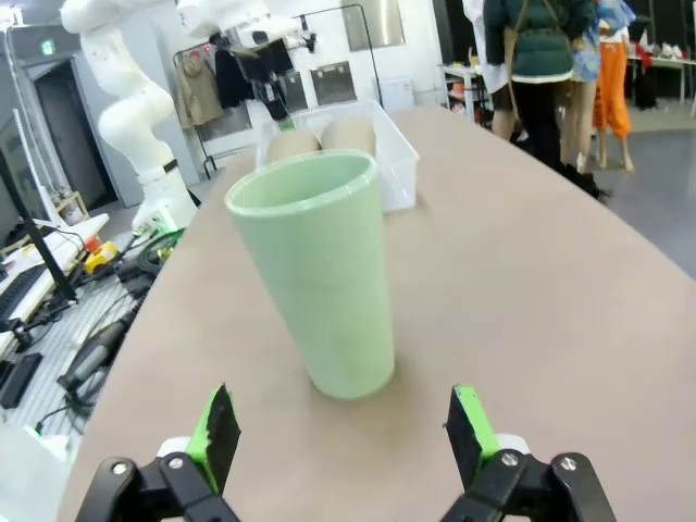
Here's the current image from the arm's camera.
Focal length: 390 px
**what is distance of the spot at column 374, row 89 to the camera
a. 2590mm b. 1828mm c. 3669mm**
c.

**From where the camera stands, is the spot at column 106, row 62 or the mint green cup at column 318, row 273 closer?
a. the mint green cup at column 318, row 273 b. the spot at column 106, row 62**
a.

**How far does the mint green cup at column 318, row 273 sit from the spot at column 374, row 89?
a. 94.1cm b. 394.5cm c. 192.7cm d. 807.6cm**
b.

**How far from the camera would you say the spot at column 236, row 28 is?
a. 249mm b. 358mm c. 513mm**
c.

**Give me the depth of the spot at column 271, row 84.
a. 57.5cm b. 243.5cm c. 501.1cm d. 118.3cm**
a.

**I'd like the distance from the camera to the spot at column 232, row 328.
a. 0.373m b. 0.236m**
a.

